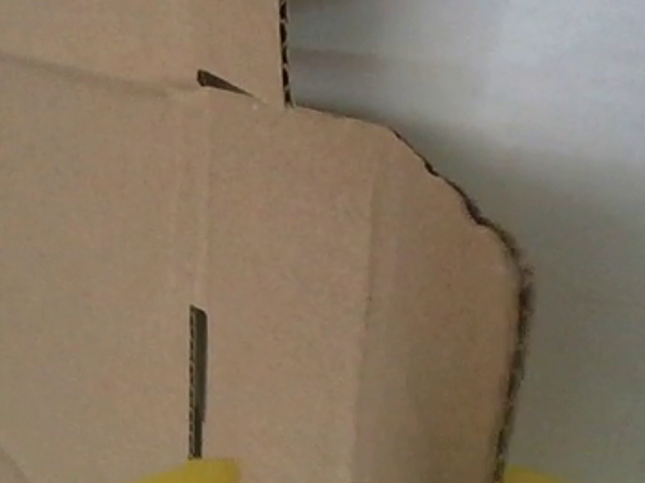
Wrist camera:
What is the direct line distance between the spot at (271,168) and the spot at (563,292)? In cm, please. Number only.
6.3
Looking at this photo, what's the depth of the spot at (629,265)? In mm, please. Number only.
100
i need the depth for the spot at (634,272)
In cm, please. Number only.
10.0
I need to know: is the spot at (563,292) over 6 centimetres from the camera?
yes
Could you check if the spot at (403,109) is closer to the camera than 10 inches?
yes
